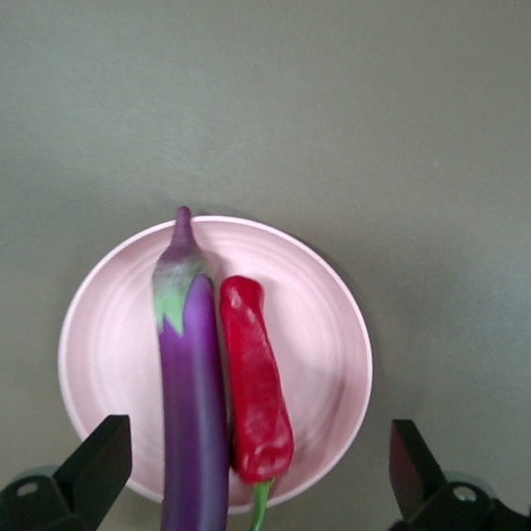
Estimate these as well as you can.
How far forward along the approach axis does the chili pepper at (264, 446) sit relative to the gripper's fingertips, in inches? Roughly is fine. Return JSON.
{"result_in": 4}

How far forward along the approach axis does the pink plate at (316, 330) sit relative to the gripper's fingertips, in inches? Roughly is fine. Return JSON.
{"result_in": 5}

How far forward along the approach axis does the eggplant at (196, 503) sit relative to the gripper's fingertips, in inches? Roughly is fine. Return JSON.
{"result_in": 3}

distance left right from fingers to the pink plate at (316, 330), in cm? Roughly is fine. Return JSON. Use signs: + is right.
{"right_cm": 3}

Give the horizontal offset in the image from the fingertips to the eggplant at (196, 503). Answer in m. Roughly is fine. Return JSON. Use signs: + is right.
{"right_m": -0.04}

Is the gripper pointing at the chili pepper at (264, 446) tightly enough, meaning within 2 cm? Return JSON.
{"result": false}

